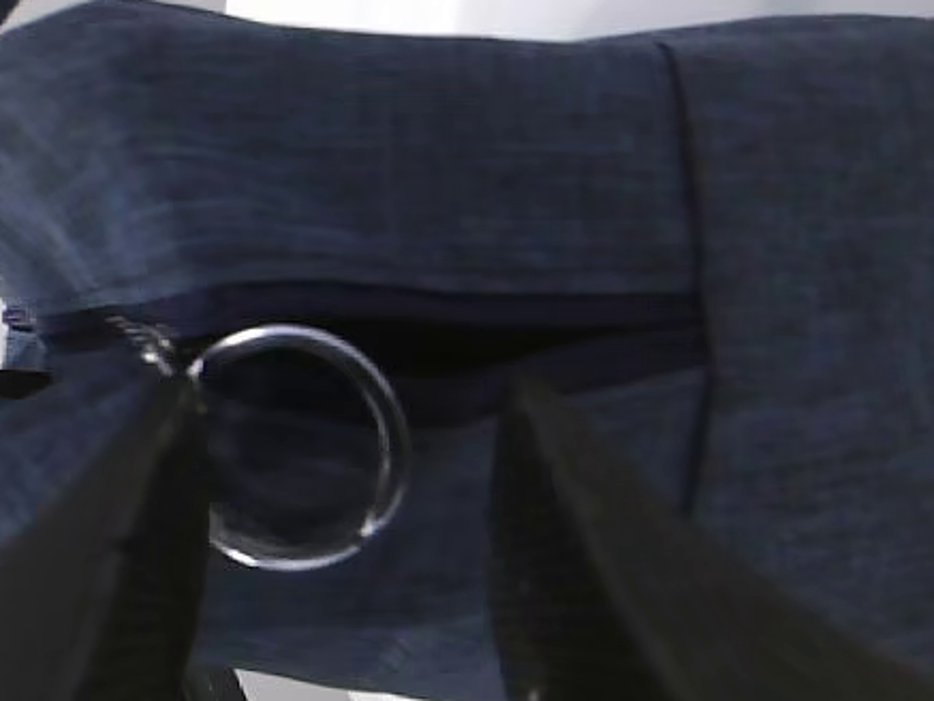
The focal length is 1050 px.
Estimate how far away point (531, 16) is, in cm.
37.0
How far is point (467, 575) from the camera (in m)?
0.15
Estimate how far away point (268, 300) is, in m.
0.14
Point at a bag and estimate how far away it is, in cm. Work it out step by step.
Position in the image: (693, 229)
Edges: (358, 687), (571, 44)
Size in pixels = √((571 - 358)² + (687 - 44)²) = 677 px
Physical size ≈ 9.9 cm
Distance = focal length × physical size / size in pixels = 1050 × 9.9 / 677 = 15.4 cm
